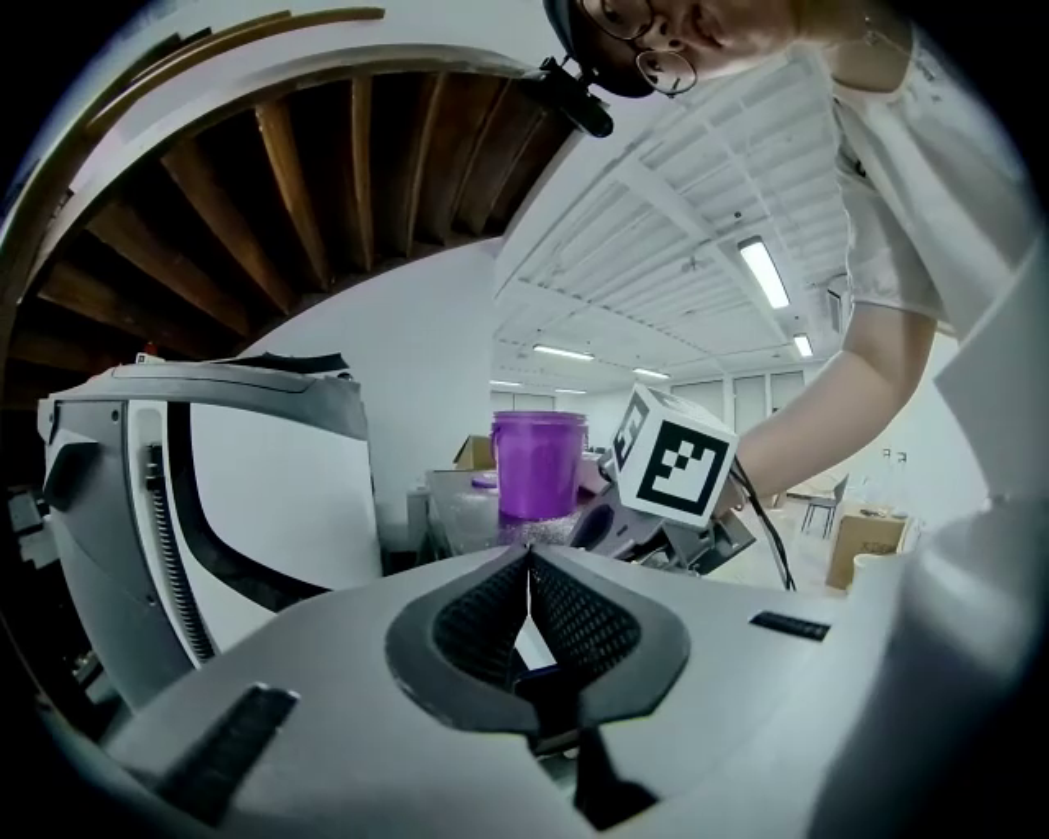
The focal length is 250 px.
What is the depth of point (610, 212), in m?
1.49
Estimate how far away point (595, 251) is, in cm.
198.6
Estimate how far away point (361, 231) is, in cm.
92.2
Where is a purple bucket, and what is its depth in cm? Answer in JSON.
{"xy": [536, 462], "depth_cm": 36.5}
